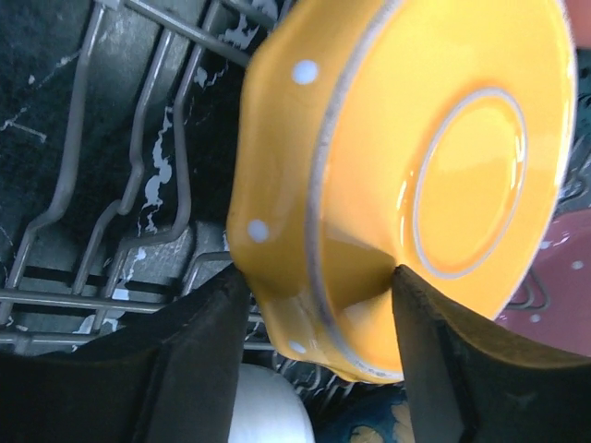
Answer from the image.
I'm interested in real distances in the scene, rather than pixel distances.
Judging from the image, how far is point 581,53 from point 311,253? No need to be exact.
21 centimeters
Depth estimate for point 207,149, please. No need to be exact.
15 centimeters
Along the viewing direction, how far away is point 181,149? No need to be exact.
15 centimeters
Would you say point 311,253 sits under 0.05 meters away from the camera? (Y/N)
N
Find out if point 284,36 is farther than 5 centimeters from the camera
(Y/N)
Y
